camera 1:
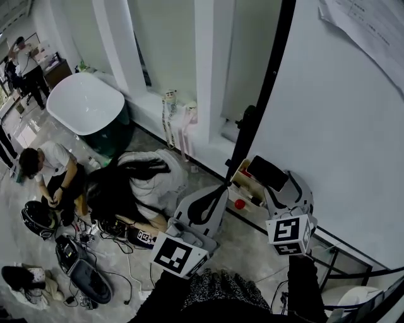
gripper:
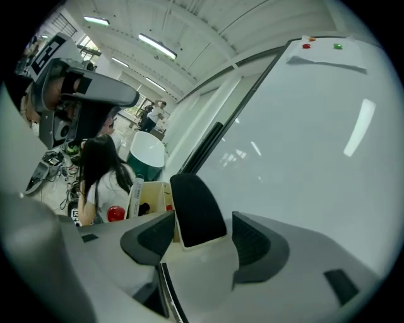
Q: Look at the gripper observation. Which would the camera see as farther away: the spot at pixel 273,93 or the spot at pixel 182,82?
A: The spot at pixel 182,82
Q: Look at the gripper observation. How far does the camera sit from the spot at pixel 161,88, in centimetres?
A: ~415 centimeters
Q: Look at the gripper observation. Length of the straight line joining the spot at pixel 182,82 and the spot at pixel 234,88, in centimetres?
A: ~311 centimeters
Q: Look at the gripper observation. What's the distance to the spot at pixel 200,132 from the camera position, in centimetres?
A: ~157 centimeters
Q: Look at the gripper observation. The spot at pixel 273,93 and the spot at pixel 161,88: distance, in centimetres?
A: ~611 centimeters
